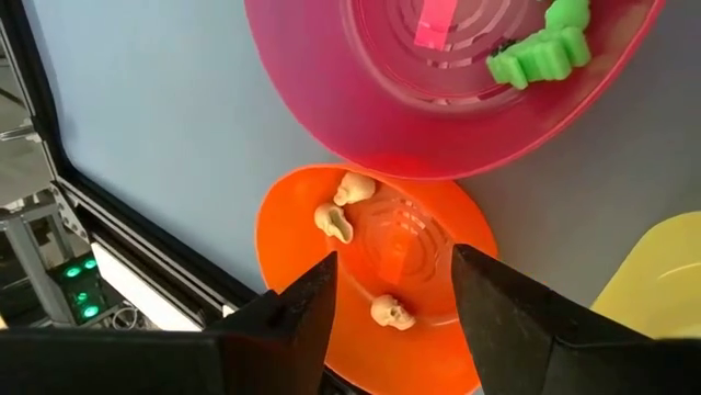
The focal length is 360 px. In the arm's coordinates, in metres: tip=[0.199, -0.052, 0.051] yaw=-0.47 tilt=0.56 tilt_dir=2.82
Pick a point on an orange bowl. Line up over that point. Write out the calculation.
Orange bowl: pixel (296, 219)
Going straight down, the gripper lands at: (450, 194)
Error right in the picture: about -0.071 m
Error up in the picture: about -0.021 m
Picture right, in the arm's axes = (cos(yaw), sin(yaw)) = (cos(-0.47), sin(-0.47)) = (0.892, -0.453)
Picture up, in the arm's axes = (-sin(yaw), cos(yaw)) = (0.453, 0.892)
Move = error right * picture right + error up * picture up = -0.071 * (0.892, -0.453) + (-0.021) * (0.453, 0.892) = (-0.073, 0.013) m
Target = tip + move = (0.199, -0.052) + (-0.073, 0.013) = (0.126, -0.039) m
Length of the move = sqrt((-0.073)^2 + 0.013^2) = 0.074 m
Already lined up (within 0.02 m)? 0.074 >= 0.02, so no
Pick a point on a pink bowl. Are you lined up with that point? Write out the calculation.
Pink bowl: pixel (328, 89)
Going straight down, the gripper lands at: (450, 194)
Error right in the picture: about -0.046 m
Error up in the picture: about 0.045 m
Picture right, in the arm's axes = (cos(yaw), sin(yaw)) = (cos(-0.47), sin(-0.47)) = (0.892, -0.453)
Picture up, in the arm's axes = (-sin(yaw), cos(yaw)) = (0.453, 0.892)
Move = error right * picture right + error up * picture up = -0.046 * (0.892, -0.453) + 0.045 * (0.453, 0.892) = (-0.021, 0.061) m
Target = tip + move = (0.199, -0.052) + (-0.021, 0.061) = (0.178, 0.009) m
Length of the move = sqrt((-0.021)^2 + 0.061^2) = 0.065 m
Lined up (within 0.02 m)? 0.065 >= 0.02, so no
